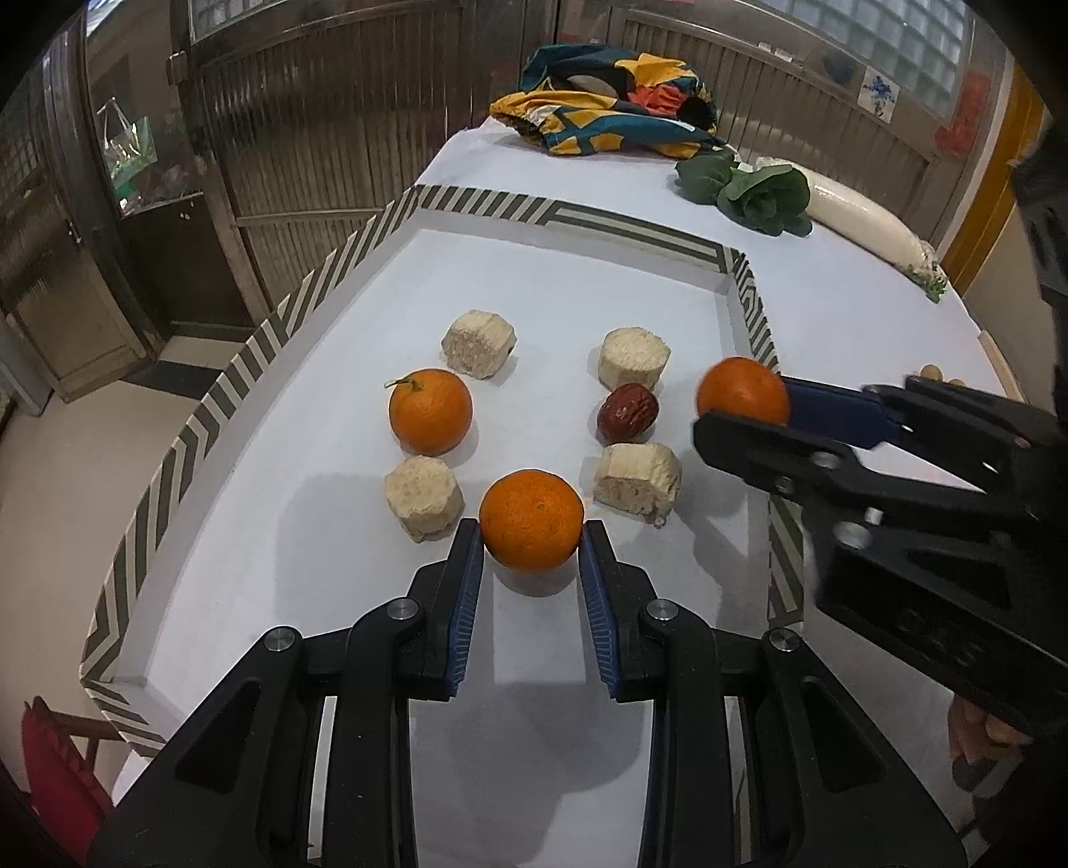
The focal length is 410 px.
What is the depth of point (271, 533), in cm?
13.5
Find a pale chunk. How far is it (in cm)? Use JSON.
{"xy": [424, 495], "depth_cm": 13.4}
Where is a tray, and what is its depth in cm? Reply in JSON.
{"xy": [261, 523], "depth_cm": 13.6}
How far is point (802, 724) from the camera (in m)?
0.043
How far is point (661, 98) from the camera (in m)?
0.384
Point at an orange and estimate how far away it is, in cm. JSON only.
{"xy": [532, 513], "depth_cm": 11.0}
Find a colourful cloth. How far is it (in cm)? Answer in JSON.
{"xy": [584, 97], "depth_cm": 35.2}
